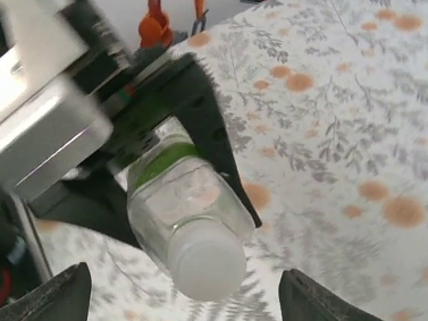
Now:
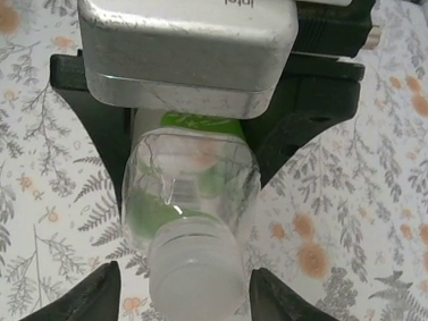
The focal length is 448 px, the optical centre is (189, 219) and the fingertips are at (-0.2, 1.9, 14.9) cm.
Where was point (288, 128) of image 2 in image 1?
[196, 123]
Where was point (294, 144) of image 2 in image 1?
[218, 129]
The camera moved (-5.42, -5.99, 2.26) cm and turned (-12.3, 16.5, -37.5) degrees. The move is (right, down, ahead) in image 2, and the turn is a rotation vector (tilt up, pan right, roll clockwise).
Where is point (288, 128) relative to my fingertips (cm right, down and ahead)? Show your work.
Same point in image 1: (196, 123)
Lens distortion: small
Without the rotation = (196, 123) rotated by (12.3, -16.5, 37.5) degrees = (165, 4)
Shift in y = 4 - 128 = -124 px
Pixels from centre = 4 - 219 = -215 px
Depth = (focal length × move down - pixels from centre × move ahead) / shift = (448 × (-5.99) - (-215) × 2.26) / (-124) = (-2683.52 - (-485.9)) / (-124) = -2197.62 / (-124) = 17.7 cm
Right of the camera = (x - centre x) × depth / focal length = (288 - 189) × 17.7 / 448 = 3.9 cm
Down from the camera = (y - centre y) × depth / focal length = (128 - 219) × 17.7 / 448 = -3.6 cm
From the fingertips = (right, down, depth) - fingertips = (3.9, -3.6, 17.7) - (-0.2, 1.9, 14.9) = (4.1, -5.5, 2.8) cm
Between the fingers? no
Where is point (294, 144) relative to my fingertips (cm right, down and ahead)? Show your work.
Same point in image 1: (218, 129)
Lens distortion: small
Without the rotation = (218, 129) rotated by (12.3, -16.5, 37.5) degrees = (179, 26)
Shift in y = 26 - 144 = -118 px
Pixels from centre = 26 - 219 = -193 px
Depth = (focal length × move down - pixels from centre × move ahead) / shift = (448 × (-5.99) - (-193) × 2.26) / (-118) = (-2683.52 - (-436.18)) / (-118) = -2247.34 / (-118) = 19.0 cm
Right of the camera = (x - centre x) × depth / focal length = (294 - 189) × 19.0 / 448 = 4.5 cm
Down from the camera = (y - centre y) × depth / focal length = (144 - 219) × 19.0 / 448 = -3.2 cm
From the fingertips = (right, down, depth) - fingertips = (4.5, -3.2, 19.0) - (-0.2, 1.9, 14.9) = (4.7, -5.1, 4.1) cm
Between the fingers? no
